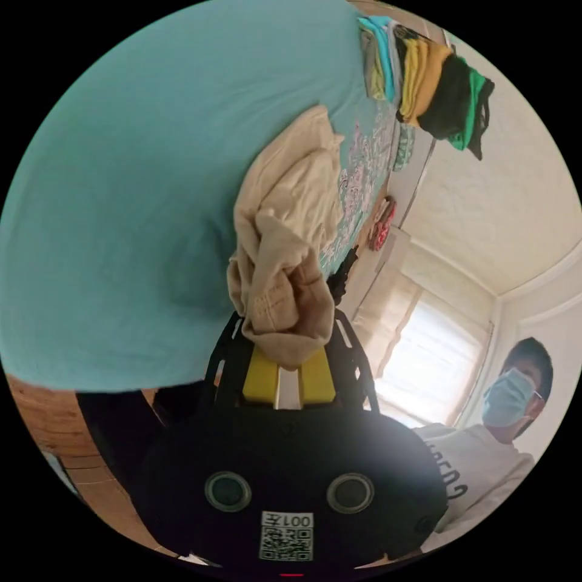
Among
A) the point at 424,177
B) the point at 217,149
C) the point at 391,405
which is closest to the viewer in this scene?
the point at 217,149

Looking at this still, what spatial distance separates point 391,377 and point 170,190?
1981 millimetres

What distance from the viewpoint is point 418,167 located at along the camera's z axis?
94.7 cm

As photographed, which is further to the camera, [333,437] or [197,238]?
[197,238]

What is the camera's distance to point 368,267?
5.721 feet

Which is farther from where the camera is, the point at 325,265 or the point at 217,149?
the point at 325,265

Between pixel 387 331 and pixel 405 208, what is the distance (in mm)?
1293

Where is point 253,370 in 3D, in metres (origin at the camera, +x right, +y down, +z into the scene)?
(-0.018, 0.034, 0.073)

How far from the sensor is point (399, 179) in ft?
3.836

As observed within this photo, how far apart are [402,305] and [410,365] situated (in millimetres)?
644

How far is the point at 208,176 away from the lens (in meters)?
0.086

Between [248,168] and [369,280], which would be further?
[369,280]

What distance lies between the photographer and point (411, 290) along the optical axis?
1.629m

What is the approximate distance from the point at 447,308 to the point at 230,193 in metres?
2.318

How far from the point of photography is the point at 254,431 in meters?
0.045

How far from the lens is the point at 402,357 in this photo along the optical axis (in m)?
1.495

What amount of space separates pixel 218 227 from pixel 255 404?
11.7 centimetres

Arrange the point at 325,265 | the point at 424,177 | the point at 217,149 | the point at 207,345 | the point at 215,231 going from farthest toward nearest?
the point at 424,177, the point at 325,265, the point at 207,345, the point at 215,231, the point at 217,149

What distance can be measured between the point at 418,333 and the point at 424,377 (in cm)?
49.4

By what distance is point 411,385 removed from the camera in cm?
141.4

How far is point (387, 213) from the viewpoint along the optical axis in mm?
1385

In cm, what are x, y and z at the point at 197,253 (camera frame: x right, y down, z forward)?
(-6.9, -3.0, 10.9)

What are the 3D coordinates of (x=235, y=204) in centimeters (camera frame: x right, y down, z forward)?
(-4.5, -7.0, 11.6)
